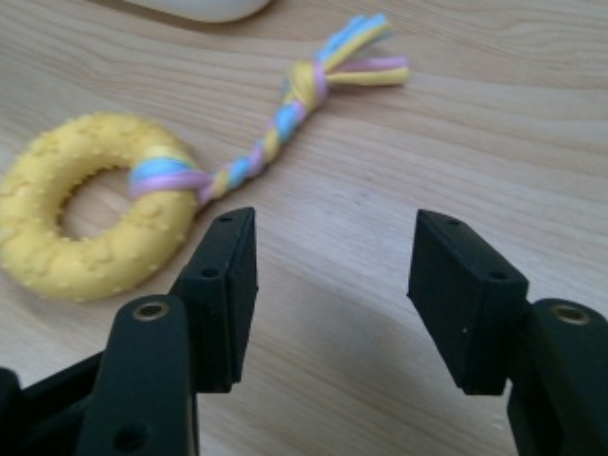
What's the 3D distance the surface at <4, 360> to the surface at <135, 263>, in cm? 5.4 cm or so.
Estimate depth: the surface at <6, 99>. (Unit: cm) It's about 18.1 cm away.
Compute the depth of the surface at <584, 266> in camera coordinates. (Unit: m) 0.132 m or so.
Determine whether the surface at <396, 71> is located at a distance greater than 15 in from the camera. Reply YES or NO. NO.
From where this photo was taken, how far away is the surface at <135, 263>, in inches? It's about 5.0 in away.
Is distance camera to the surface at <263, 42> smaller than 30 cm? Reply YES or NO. YES.
